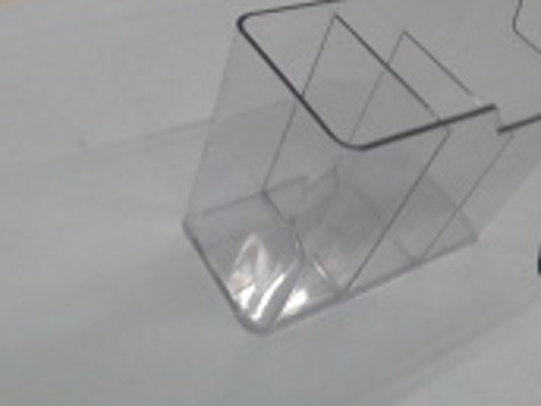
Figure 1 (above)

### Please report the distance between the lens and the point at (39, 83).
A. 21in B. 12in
B

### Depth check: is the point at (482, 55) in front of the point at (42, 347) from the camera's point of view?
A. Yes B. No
B

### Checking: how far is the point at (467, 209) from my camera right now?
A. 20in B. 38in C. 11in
C

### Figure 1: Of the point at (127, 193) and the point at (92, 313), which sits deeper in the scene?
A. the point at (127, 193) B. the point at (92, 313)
A

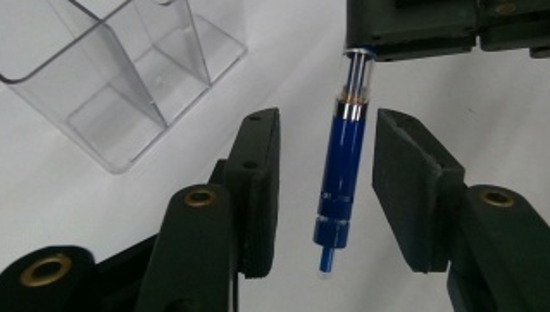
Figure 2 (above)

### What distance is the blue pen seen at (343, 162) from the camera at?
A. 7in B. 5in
B

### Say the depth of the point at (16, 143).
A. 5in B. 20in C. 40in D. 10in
D

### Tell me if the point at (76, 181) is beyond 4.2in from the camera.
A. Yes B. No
A

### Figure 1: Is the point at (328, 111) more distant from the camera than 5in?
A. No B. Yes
B

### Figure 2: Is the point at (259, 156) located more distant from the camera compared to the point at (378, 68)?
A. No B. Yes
A

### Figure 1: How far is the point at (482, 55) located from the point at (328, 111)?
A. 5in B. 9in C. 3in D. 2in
C

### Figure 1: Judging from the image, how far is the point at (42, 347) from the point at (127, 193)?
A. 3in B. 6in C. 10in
A

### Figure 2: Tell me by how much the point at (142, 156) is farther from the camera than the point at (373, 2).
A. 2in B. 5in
B

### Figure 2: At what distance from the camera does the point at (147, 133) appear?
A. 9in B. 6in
A

